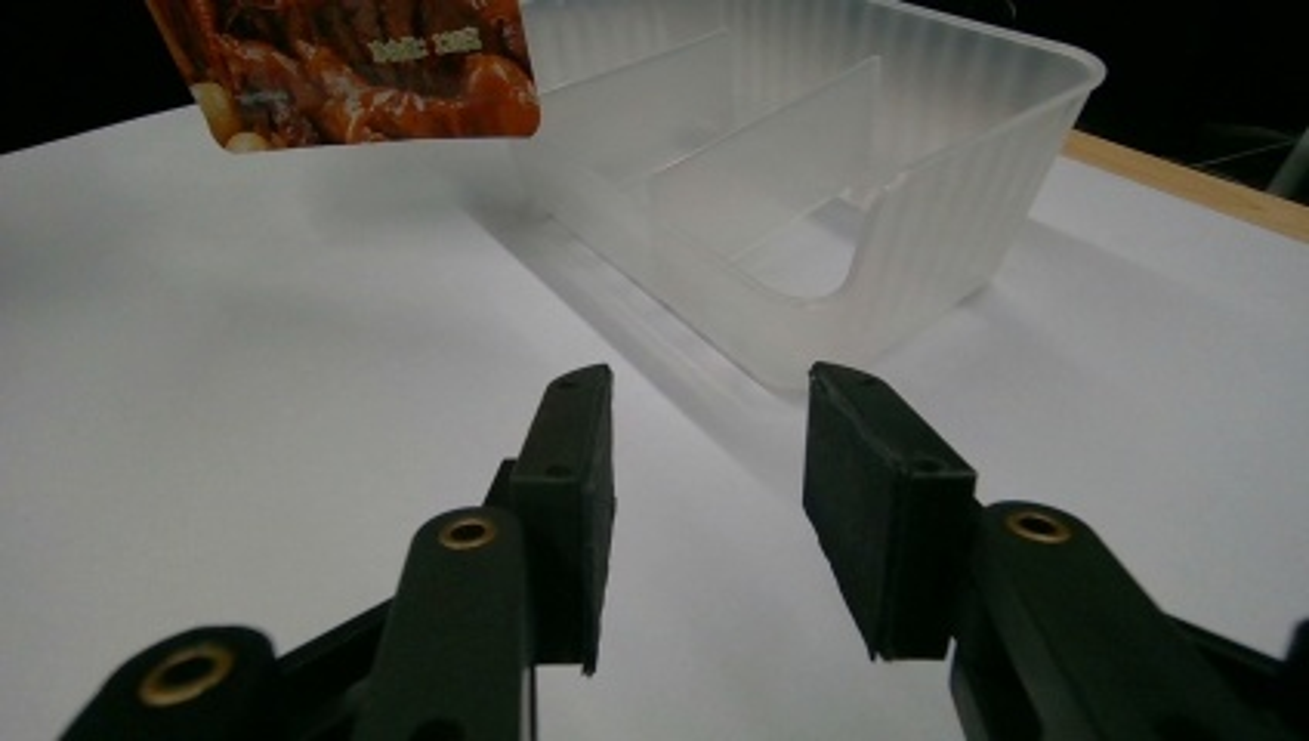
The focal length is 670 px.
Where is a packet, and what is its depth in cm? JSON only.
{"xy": [310, 72], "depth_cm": 29.5}
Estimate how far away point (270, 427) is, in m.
0.254
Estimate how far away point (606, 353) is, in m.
0.273
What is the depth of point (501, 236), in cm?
33.7
